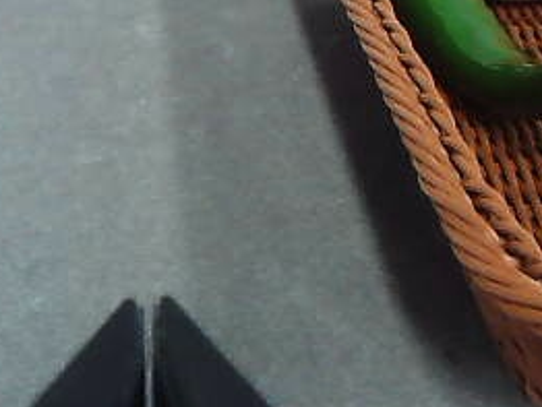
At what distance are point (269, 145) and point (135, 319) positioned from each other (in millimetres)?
245

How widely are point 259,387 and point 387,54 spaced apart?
0.106m

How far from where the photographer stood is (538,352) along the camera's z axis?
0.789 feet

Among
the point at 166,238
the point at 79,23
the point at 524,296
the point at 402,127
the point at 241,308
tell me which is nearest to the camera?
the point at 524,296

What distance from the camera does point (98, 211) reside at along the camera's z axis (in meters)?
0.331

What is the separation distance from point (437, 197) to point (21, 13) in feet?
0.891

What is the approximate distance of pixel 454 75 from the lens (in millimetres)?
345

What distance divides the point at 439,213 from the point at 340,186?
0.103 m

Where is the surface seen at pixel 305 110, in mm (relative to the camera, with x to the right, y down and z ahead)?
(14, -38, 382)

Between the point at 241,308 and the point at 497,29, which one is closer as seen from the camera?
the point at 241,308

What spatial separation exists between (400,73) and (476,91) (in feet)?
0.216

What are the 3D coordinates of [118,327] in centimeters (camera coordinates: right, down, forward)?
(-1.8, 1.5, 11.3)

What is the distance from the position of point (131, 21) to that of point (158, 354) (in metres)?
0.347

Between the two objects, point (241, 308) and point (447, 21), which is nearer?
point (241, 308)

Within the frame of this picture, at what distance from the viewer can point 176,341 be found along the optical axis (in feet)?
0.356

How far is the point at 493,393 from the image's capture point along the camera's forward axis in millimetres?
277

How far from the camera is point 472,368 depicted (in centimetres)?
28.3

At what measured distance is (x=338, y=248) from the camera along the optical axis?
320mm

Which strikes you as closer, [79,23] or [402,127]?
[402,127]

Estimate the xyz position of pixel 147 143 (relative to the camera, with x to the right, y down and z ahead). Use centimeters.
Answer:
(-4.8, -2.3, 36.3)

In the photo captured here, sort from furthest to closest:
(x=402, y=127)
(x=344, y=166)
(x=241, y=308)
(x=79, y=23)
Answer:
(x=79, y=23) → (x=344, y=166) → (x=241, y=308) → (x=402, y=127)

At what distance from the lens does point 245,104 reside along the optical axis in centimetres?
38.5

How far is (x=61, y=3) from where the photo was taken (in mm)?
451
